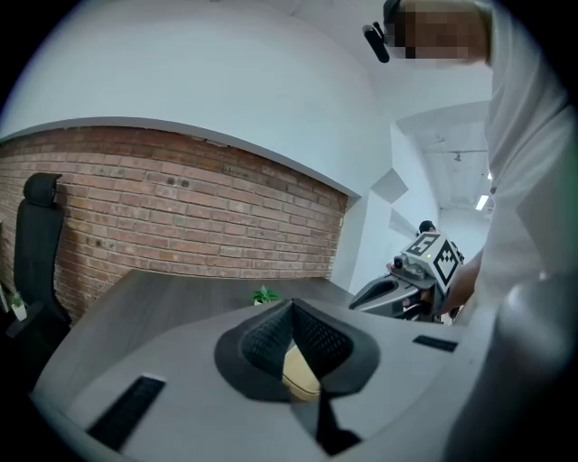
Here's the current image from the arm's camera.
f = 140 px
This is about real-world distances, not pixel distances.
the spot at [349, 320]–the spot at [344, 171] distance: 91.7 centimeters
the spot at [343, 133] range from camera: 76.5 centimeters
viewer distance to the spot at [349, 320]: 6.7 centimeters
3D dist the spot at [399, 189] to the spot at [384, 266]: 107.8 centimeters
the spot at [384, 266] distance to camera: 153.8 centimeters
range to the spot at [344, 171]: 80.3 centimeters
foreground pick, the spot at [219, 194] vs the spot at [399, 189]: The spot at [219, 194]
